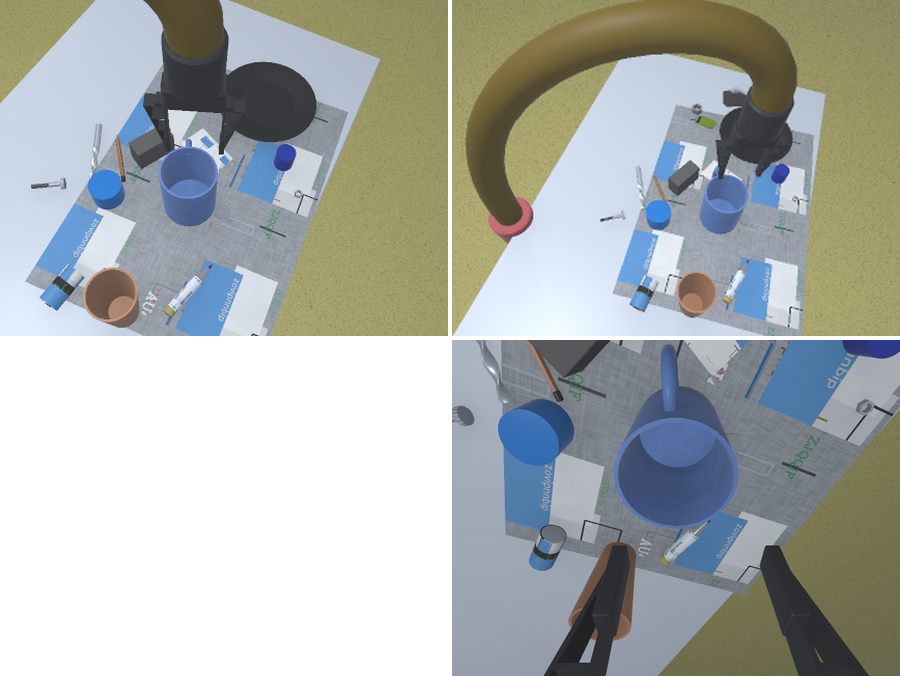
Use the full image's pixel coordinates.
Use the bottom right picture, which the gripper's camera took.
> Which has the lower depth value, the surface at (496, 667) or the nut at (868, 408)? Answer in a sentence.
In the depth comparison of the surface at (496, 667) and the nut at (868, 408), the closer one is the nut at (868, 408).
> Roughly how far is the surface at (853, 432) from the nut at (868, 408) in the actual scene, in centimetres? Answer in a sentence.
The real-world distance between the surface at (853, 432) and the nut at (868, 408) is approximately 2.7 centimetres.
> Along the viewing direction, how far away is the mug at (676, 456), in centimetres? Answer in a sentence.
In this image, the depth of the mug at (676, 456) is roughly 28.8 centimetres.
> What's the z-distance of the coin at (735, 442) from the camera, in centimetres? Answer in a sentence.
The depth of the coin at (735, 442) is 27.9 centimetres.
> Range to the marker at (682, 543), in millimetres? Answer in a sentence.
Measured from the camera, the marker at (682, 543) is 347 millimetres away.
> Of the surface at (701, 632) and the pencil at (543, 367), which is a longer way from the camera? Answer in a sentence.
Of the two, the surface at (701, 632) and the pencil at (543, 367), the farther is the surface at (701, 632).
